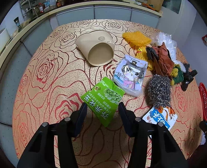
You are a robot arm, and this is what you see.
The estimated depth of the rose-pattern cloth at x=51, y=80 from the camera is 147 millimeters.
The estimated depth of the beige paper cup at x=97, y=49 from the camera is 127 millimeters.
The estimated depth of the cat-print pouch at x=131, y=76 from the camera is 124 millimeters.
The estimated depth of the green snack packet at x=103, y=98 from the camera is 113 millimeters.
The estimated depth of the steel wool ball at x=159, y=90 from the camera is 100 millimeters.
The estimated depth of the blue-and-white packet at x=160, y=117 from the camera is 107 millimeters.
